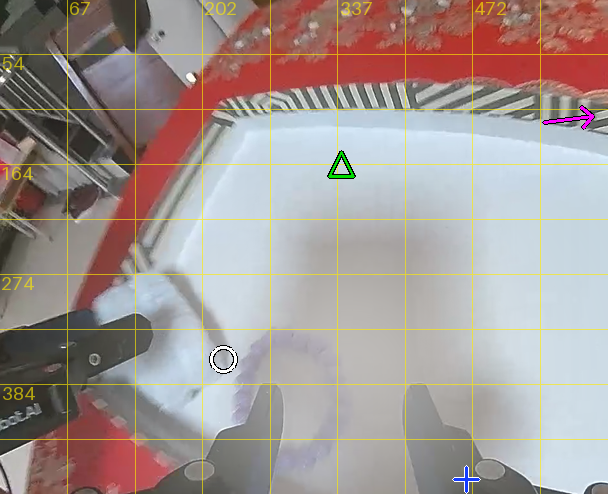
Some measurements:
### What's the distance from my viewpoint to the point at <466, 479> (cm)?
About 6.8cm from the camera.

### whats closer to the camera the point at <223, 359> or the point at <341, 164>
the point at <223, 359>

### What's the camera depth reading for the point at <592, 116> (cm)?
About 15.2cm.

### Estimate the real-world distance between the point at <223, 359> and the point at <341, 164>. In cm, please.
I'd say 13.5cm.

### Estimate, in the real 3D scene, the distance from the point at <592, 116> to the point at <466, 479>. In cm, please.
Around 18.2cm, point to point.

